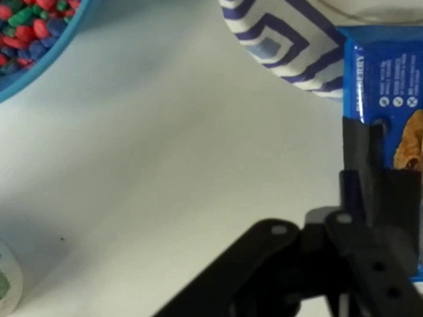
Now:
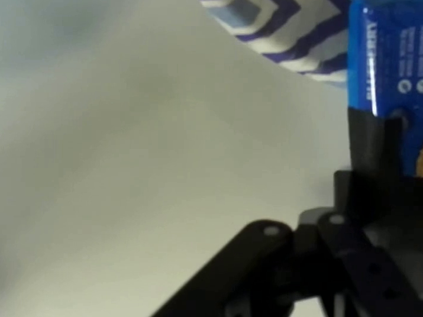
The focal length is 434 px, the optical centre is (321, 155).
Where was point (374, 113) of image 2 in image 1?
[362, 121]
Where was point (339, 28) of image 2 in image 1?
[337, 58]
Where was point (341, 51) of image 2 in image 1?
[338, 75]
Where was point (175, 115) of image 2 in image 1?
[216, 130]
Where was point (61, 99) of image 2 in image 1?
[133, 122]
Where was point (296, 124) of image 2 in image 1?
[307, 134]
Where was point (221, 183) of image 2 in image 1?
[252, 180]
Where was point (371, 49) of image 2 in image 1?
[359, 75]
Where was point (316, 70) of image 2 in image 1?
[320, 88]
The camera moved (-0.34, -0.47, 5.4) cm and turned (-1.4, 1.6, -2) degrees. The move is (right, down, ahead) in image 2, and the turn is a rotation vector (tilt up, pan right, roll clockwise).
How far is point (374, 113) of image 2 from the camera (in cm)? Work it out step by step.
Same point in image 1: (362, 121)
Lens distortion: small
Corrected for the turn = (362, 121) rotated by (1.4, -1.6, 2) degrees = (351, 112)
Disparity in x = 351 - 374 = -23 px
Pixels from centre = 351 - 321 = 30 px
Depth = (focal length * move right - pixels from centre * move ahead) / disparity = (434 * (-0.34) - 30 * 5.4) / (-23) = (-147.56 - 162) / (-23) = -309.56 / (-23) = 13.5 cm
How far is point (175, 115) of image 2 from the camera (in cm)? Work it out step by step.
Same point in image 1: (216, 130)
Lens distortion: small
Corrected for the turn = (216, 130) rotated by (1.4, -1.6, 2) degrees = (204, 115)
Disparity in x = 204 - 175 = 29 px
Pixels from centre = 204 - 321 = -117 px
Depth = (focal length * move right - pixels from centre * move ahead) / disparity = (434 * (-0.34) - (-117) * 5.4) / 29 = (-147.56 - (-631.8)) / 29 = 484.24 / 29 = 16.7 cm
